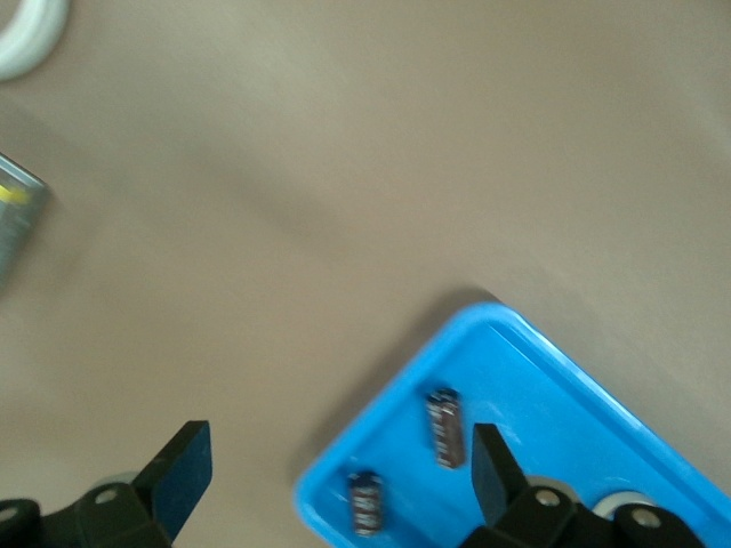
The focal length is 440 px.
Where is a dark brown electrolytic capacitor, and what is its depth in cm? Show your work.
Position in the image: (442, 402)
Edge pixels: (441, 390), (452, 469)
Apparent size = sqrt((452 - 441)^2 + (469 - 390)^2) = 80 px
True size: about 6.7 cm
Distance from the camera = focal length * true size / apparent size = 440 * 6.7 / 80 = 36.9 cm
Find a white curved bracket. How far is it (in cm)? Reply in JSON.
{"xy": [31, 34], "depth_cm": 35.5}
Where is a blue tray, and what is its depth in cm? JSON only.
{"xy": [567, 430], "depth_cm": 38.2}
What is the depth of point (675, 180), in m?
0.343
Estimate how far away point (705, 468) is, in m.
0.381
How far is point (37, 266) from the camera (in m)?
0.397
